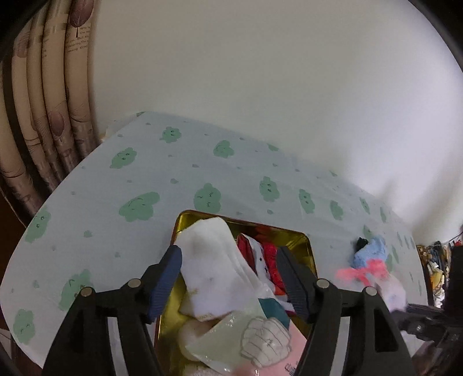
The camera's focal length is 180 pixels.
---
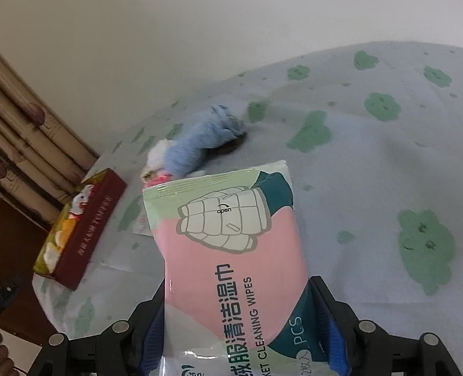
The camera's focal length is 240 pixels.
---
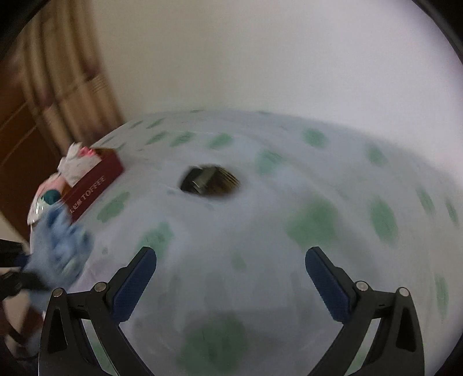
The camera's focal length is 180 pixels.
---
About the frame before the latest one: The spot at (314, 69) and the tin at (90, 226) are 47.2 centimetres apart.
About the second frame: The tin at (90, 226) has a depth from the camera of 35.2 centimetres.
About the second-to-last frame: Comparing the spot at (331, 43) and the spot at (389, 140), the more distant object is the spot at (331, 43).
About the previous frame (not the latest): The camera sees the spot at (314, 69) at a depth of 36.7 centimetres.
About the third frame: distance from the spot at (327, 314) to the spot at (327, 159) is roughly 23.0 centimetres
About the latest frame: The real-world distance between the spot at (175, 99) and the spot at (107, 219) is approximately 47.1 centimetres.
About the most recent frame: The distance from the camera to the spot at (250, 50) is 29.9 centimetres.
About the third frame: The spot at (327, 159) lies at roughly 25.6 centimetres from the camera.
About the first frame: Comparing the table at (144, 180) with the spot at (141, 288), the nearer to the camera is the spot at (141, 288).
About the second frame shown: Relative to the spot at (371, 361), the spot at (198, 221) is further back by 7.0 centimetres.
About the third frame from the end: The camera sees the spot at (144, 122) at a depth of 37.7 centimetres.
